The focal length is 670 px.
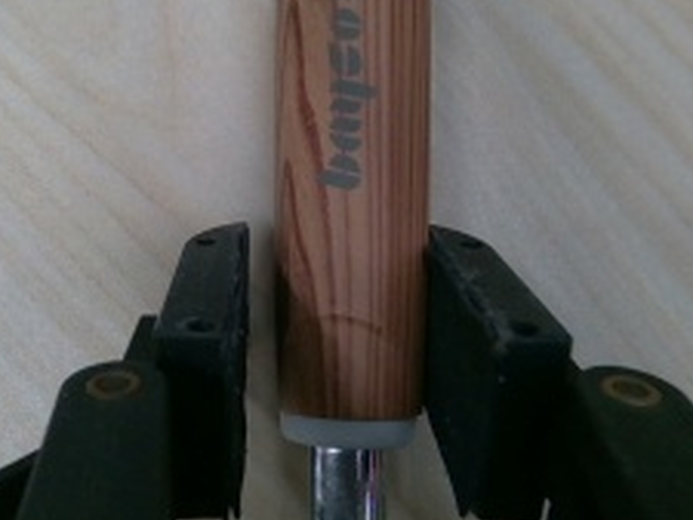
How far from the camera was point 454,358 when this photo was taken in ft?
0.270

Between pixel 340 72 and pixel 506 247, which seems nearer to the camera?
pixel 340 72

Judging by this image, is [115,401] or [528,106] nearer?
[115,401]

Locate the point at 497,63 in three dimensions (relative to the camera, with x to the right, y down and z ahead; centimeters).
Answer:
(2.6, -3.5, 12.0)

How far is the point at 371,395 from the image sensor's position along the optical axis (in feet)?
0.282

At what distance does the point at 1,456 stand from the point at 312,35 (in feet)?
0.273

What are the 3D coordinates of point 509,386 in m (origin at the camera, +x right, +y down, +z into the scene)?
(0.017, 0.013, 0.072)

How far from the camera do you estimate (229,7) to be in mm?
111

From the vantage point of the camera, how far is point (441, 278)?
0.282 feet

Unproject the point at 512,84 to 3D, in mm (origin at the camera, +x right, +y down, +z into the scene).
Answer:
(29, -31, 121)

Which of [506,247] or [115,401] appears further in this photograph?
[506,247]

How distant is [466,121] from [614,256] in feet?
0.117

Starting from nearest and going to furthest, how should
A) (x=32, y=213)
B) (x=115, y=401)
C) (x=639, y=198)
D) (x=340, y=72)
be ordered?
(x=115, y=401)
(x=340, y=72)
(x=32, y=213)
(x=639, y=198)

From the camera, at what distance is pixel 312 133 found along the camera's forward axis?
8.5cm

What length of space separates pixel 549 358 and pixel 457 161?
0.179 feet

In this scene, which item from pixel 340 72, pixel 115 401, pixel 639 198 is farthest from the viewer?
pixel 639 198

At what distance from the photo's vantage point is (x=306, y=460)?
11.6 cm

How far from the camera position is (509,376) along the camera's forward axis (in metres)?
0.072

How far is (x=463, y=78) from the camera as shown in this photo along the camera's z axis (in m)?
0.119

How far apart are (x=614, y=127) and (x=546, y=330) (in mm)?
66

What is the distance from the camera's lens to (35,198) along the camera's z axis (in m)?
0.106

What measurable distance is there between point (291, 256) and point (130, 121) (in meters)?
0.042
